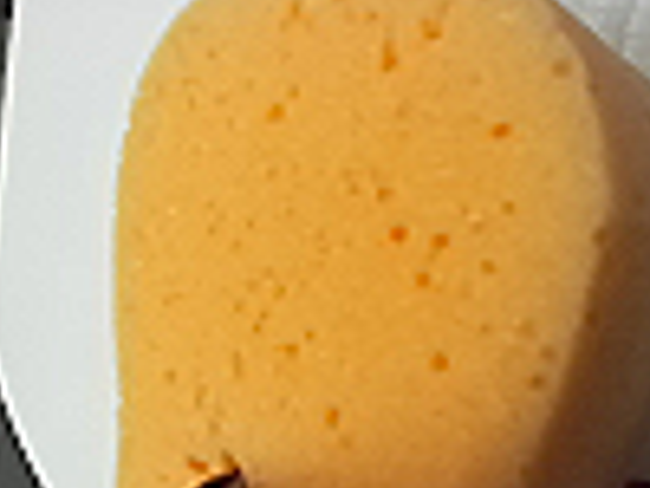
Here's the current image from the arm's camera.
What's farther from the viewpoint: the spot at (484, 328) or the spot at (159, 478)?
Answer:
spot at (159, 478)
Guess how far the spot at (146, 374) is from the lens. In centimeters, please. Number only.
Answer:
13
Camera-to-spot at (510, 452) range (centimeters)? Number only.
Answer:
7
Of the spot at (211, 42) and the spot at (503, 452), which is a longer way from the camera?
Answer:
spot at (211, 42)
Depth estimate for the spot at (451, 361), please. In centimeters, please. Number only.
Answer:
8
